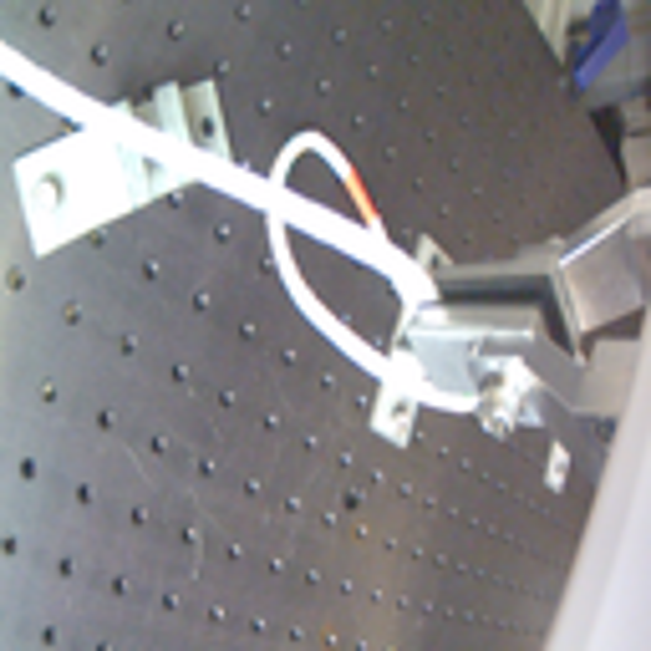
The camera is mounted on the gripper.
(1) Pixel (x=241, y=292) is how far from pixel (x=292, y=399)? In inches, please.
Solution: 1.9
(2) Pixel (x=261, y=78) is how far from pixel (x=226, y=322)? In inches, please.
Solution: 3.4
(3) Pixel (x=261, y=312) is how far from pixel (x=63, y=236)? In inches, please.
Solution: 3.7
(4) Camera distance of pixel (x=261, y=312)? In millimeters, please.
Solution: 243
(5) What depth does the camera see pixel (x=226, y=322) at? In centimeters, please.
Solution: 23.3
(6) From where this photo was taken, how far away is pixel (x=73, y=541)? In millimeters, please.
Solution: 195
